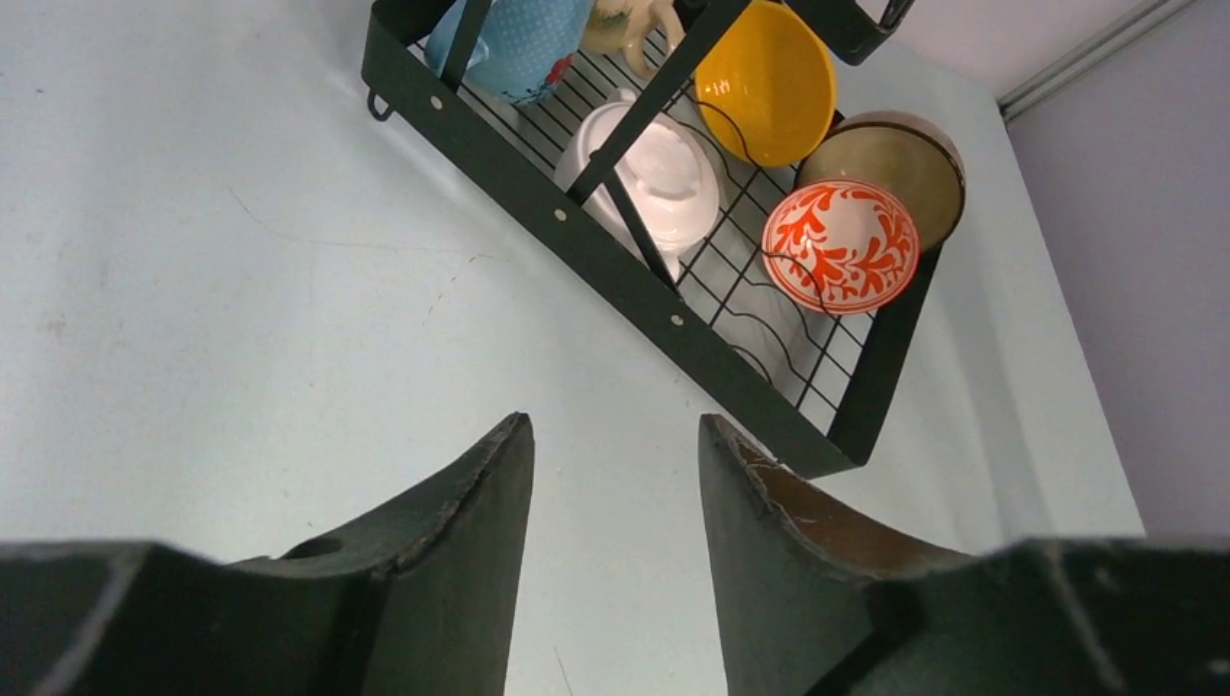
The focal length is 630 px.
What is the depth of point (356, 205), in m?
0.373
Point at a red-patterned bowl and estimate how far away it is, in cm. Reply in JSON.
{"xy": [839, 245], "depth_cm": 51.3}
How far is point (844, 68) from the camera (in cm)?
68.9
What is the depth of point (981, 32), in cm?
77.4
